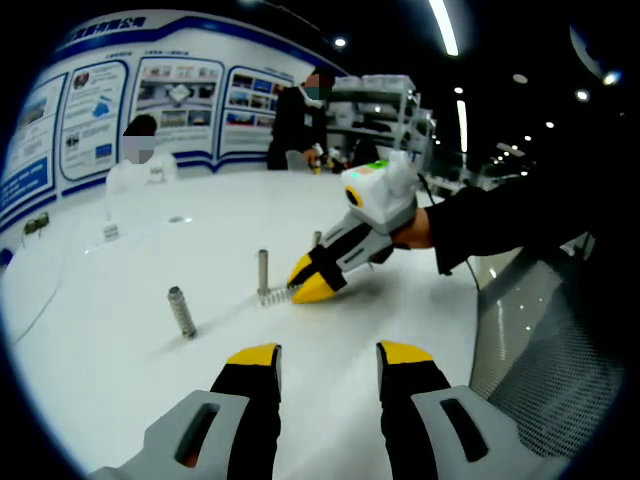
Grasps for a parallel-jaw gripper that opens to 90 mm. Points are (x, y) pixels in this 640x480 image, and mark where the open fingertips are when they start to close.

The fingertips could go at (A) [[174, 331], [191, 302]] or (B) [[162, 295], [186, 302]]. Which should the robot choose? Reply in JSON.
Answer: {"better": "A", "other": "finger_hits_object"}

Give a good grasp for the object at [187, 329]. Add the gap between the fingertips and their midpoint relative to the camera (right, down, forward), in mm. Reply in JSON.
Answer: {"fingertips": [[169, 311], [197, 319]], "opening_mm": 34, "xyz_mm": [-132, 66, 158]}

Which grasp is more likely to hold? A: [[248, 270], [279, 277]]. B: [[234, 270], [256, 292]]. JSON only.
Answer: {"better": "A", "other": "misses"}

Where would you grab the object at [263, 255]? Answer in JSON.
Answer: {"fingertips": [[255, 264], [272, 285]]}

